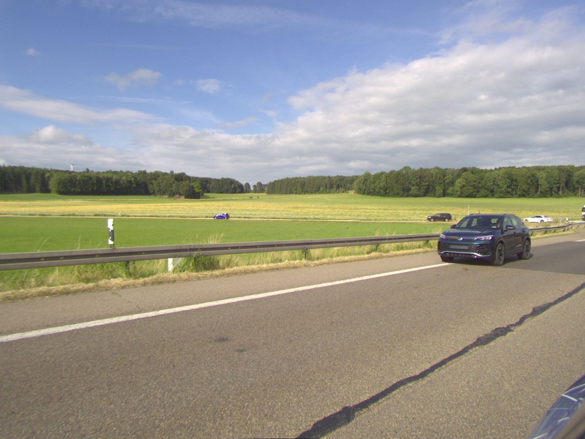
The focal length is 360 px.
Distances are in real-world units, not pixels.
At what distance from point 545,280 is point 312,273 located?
5.51m

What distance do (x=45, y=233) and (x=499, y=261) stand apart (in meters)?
53.5

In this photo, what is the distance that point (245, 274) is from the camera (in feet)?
30.9

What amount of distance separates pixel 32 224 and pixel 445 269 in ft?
258

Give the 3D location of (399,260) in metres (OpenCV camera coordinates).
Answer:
(3.69, 1.36, 12.68)

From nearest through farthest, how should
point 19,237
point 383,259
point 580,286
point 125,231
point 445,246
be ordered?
point 580,286 < point 445,246 < point 383,259 < point 19,237 < point 125,231

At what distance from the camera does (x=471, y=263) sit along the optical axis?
12.0 m

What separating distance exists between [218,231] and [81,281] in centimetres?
4676

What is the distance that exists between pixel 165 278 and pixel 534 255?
1369 centimetres

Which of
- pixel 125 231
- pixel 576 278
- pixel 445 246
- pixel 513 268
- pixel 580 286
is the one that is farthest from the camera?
pixel 125 231

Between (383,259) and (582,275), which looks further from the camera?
(383,259)

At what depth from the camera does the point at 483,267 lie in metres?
10.9

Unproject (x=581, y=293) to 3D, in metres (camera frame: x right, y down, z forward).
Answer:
(5.64, 1.38, 7.28)

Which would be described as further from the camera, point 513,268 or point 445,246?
point 445,246

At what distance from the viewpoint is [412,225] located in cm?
7135

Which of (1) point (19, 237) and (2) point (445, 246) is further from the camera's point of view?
(1) point (19, 237)

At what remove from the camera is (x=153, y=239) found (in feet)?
135

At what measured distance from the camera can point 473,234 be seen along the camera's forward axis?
1169 centimetres

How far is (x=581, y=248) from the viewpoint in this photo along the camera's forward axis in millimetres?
17884

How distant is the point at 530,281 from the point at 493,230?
3354mm

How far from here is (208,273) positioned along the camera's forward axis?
9.03 meters

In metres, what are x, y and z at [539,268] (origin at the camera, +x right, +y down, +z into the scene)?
(7.15, 1.37, 10.76)

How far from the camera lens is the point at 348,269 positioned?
1041cm
